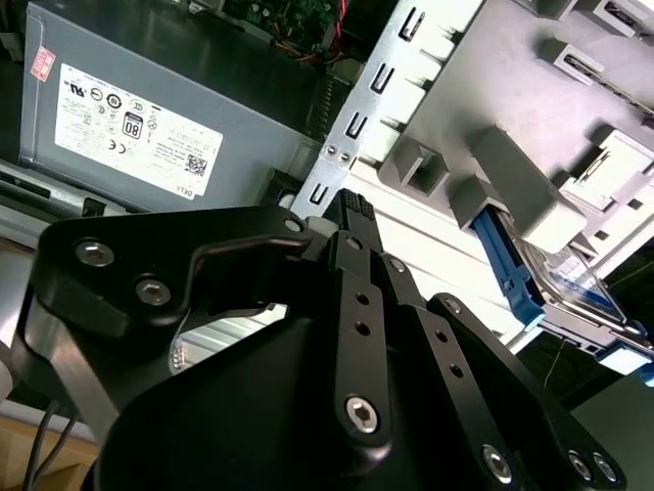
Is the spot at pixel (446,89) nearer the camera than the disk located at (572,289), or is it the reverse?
disk located at (572,289)

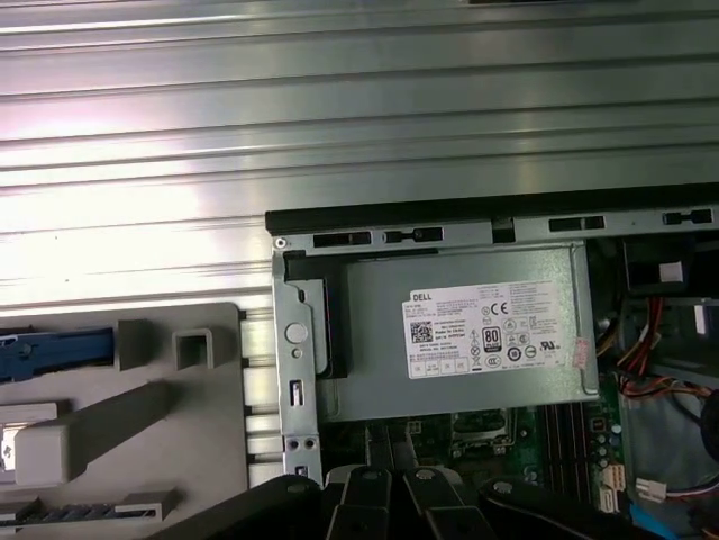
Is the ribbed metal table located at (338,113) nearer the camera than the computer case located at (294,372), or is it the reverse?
computer case

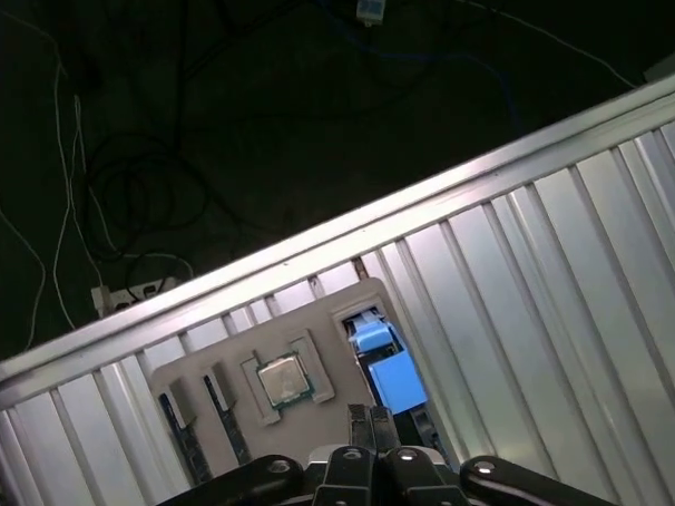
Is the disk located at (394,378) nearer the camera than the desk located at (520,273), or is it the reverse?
disk

